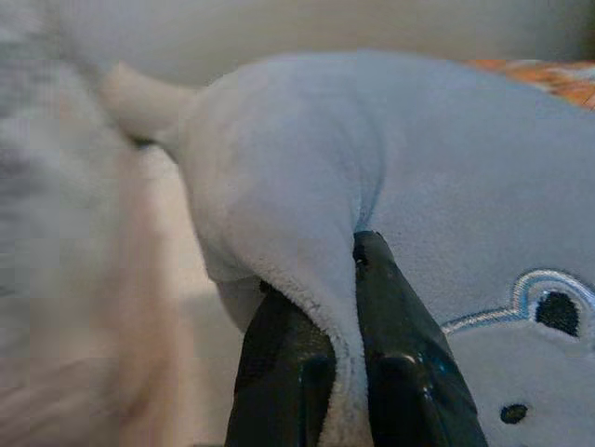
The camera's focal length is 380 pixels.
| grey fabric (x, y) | 297,176 |
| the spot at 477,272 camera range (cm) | 10 |
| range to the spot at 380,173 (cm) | 11 |
